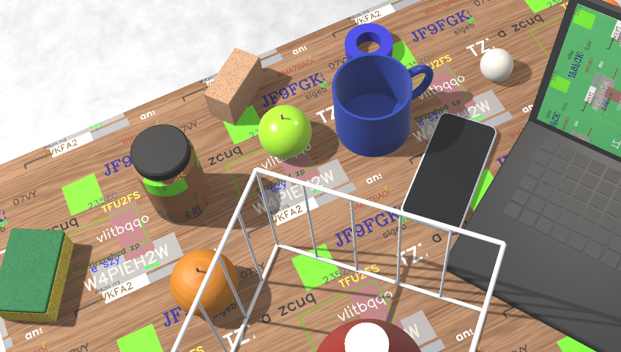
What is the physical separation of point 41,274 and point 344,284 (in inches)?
13.00

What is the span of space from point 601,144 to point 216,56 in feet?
4.38

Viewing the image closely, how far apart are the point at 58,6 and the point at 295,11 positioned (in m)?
0.64

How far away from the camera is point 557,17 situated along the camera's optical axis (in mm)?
1066

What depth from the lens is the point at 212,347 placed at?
0.90 meters

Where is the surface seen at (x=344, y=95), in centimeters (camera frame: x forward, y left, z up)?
(100.5, -4.1, 9.6)

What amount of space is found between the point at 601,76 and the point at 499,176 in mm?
157

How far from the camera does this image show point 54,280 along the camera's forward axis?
0.92 meters

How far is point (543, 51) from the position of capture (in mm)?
1043

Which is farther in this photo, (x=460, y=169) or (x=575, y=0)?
(x=460, y=169)

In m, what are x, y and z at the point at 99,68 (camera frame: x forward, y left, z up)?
(2.135, 0.535, 0.273)

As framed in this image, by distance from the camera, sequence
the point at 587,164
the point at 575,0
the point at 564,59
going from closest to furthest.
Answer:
1. the point at 575,0
2. the point at 564,59
3. the point at 587,164

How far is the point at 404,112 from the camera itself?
3.074 feet

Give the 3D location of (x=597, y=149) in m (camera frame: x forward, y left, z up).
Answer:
(0.957, -0.326, 0.030)

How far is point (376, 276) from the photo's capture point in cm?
91.6

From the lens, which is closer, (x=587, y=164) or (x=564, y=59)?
(x=564, y=59)

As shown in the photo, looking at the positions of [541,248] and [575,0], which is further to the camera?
[541,248]

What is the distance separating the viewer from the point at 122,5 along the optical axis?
7.306 ft

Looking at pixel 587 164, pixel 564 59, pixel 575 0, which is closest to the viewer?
pixel 575 0

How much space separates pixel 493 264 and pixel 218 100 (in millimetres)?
366

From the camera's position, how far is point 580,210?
925mm

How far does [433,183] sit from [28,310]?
0.47 meters

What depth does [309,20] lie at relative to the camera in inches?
84.85
